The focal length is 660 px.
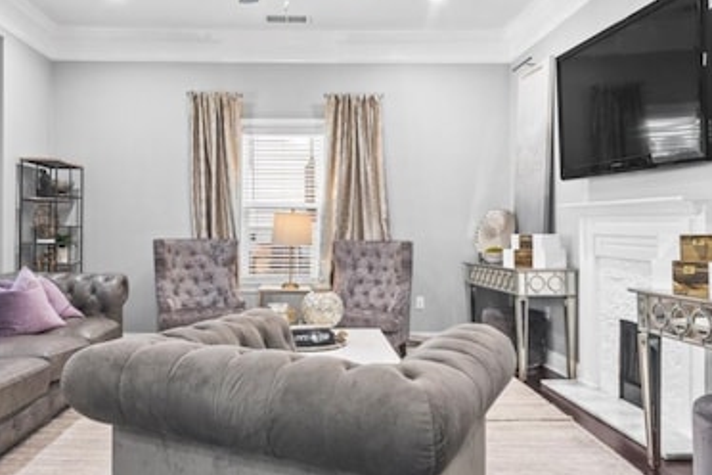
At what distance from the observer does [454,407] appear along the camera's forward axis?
1.44 meters

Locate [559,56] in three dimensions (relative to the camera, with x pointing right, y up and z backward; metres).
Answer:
(1.42, 1.26, -4.69)

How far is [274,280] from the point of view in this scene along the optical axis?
6.07 m

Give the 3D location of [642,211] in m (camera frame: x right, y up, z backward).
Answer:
(1.65, 0.15, -3.92)

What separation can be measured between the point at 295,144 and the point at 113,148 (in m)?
1.67

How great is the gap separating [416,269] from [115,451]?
14.7 feet

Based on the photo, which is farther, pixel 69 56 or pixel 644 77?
pixel 69 56

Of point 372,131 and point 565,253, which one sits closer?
point 565,253

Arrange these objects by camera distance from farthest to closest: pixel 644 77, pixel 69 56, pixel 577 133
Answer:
pixel 69 56 > pixel 577 133 > pixel 644 77

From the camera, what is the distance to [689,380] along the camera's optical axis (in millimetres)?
3405

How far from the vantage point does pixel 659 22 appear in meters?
3.54

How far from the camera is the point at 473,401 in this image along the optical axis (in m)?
1.59

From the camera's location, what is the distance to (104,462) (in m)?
2.99

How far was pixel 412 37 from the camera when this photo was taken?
5.94m

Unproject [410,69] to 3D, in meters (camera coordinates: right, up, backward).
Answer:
(0.49, 1.53, -6.08)

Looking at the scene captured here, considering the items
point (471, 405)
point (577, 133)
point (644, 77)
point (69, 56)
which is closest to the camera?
point (471, 405)

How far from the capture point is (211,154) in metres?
5.84

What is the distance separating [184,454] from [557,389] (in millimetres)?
3365

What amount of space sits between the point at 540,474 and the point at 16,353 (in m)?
2.59

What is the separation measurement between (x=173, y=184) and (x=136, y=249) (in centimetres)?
68

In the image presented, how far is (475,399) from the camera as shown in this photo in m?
1.61

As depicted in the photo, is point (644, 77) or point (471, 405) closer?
point (471, 405)

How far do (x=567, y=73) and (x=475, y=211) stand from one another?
1.81m
